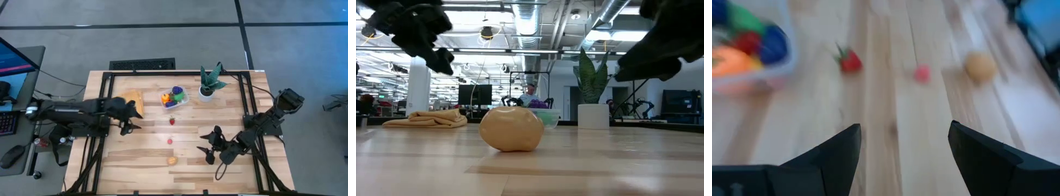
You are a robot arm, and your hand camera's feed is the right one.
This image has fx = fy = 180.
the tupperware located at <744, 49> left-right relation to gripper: left
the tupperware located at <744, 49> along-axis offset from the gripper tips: 13.2 centimeters
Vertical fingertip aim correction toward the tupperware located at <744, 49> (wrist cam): up
